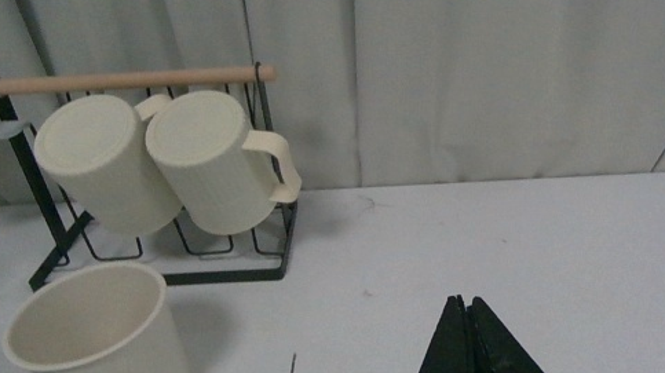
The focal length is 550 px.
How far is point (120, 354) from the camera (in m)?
0.316
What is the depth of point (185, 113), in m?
0.412
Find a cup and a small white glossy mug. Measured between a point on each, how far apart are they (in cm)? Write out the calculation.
Cup: pixel (92, 339), depth ≈ 39.0 cm
Small white glossy mug: pixel (90, 150), depth ≈ 39.0 cm
Difference across the image ≈ 13.5 cm
Depth difference = 39.0 − 39.0 = 0.0 cm
Total distance = √(difference across the image² + depth difference²) = √(13.5² + 0.0²) = 13.5 cm
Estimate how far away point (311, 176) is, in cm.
61.3
